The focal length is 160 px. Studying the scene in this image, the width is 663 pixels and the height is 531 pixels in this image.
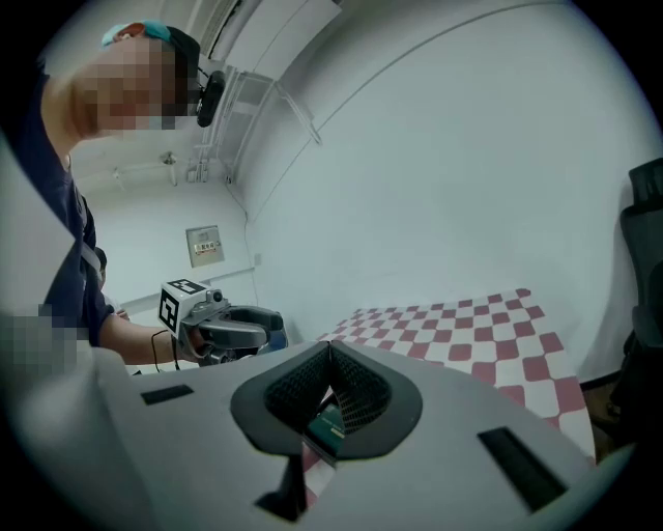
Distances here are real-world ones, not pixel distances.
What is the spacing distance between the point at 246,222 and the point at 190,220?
846 millimetres

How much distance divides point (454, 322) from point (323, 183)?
45.05 inches

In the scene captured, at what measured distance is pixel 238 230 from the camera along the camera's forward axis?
2180 millimetres

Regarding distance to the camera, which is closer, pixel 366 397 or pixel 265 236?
pixel 366 397

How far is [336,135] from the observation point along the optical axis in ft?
2.980

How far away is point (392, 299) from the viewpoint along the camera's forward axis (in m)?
0.904

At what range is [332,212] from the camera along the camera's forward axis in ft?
3.556

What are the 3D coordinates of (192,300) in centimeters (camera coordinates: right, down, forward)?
(-20.3, 5.3, 18.0)

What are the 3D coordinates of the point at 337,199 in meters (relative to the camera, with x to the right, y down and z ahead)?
(0.034, -0.443, 1.031)

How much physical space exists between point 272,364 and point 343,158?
1142 millimetres

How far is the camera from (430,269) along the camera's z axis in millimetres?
722

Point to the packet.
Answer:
(328, 423)

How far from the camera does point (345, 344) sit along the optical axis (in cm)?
9.7

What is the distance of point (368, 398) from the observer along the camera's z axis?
2.55 inches

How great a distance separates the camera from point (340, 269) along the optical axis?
3.736 ft

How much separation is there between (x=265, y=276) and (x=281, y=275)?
0.495 metres

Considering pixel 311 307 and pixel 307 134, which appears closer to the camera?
pixel 307 134
